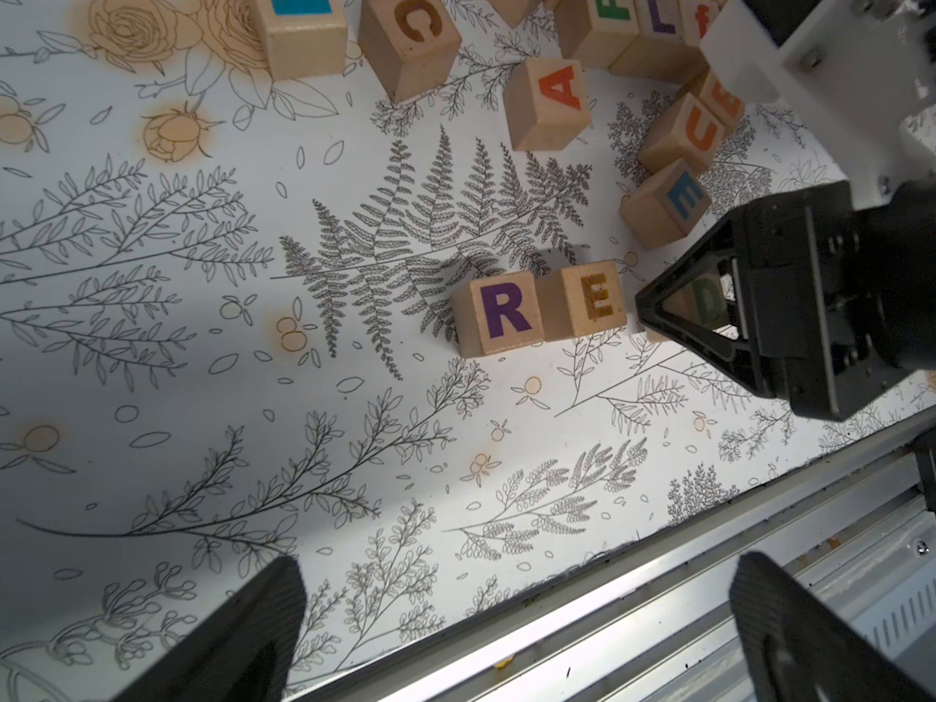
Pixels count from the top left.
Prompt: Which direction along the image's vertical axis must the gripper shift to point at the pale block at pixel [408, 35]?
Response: up

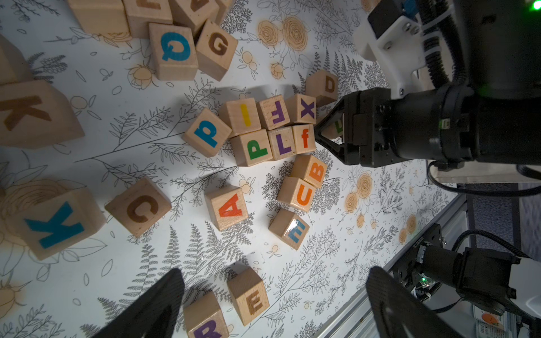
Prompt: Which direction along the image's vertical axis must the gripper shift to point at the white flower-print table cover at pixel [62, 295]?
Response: down

